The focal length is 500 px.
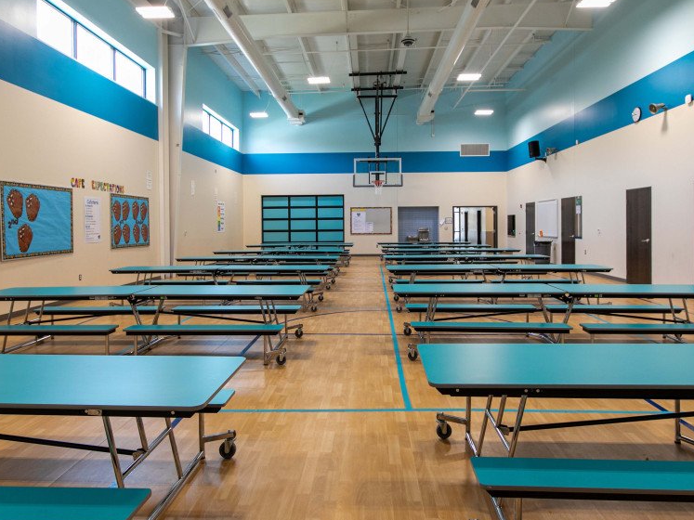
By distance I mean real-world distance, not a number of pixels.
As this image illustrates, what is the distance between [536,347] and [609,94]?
32.4 feet

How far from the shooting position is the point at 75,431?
2884 mm

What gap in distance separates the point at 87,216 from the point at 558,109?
11234mm

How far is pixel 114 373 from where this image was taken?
6.37ft

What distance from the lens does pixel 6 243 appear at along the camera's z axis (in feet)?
21.0

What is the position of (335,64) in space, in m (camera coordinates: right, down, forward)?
(-0.31, -5.61, 14.63)

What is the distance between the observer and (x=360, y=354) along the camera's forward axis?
4630mm

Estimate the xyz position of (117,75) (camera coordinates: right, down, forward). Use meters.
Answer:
(-4.20, -3.38, 9.45)

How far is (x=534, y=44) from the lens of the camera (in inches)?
511

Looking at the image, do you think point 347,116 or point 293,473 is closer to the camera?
point 293,473

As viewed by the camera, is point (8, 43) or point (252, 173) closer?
point (8, 43)

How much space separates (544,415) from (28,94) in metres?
7.38

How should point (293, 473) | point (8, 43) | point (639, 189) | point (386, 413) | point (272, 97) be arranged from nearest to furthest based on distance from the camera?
point (293, 473) → point (386, 413) → point (8, 43) → point (639, 189) → point (272, 97)

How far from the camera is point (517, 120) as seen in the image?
53.4ft

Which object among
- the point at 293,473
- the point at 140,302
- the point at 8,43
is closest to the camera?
the point at 293,473

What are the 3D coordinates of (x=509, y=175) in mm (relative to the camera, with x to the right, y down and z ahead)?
(5596, -2914, 17241)

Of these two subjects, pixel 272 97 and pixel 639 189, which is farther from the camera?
pixel 272 97

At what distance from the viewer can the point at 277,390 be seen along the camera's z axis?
3.62m

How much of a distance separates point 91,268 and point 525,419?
293 inches

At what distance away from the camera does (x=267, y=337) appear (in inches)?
189

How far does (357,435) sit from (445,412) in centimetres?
65

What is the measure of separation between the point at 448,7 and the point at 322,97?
26.8 ft

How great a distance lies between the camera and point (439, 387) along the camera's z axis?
1735 millimetres
